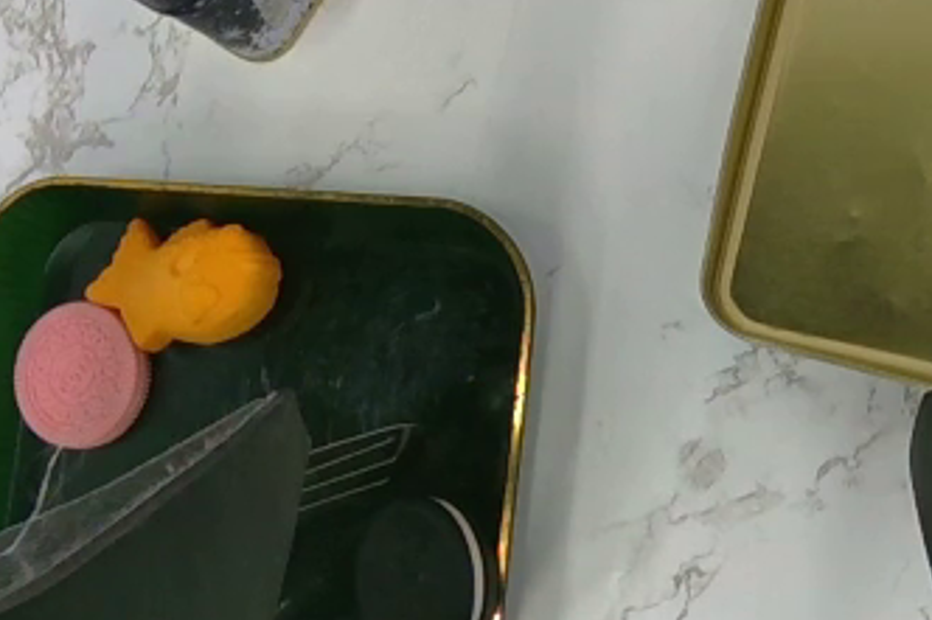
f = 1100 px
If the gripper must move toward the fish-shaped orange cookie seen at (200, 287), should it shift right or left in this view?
left
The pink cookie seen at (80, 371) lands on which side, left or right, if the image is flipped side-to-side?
right
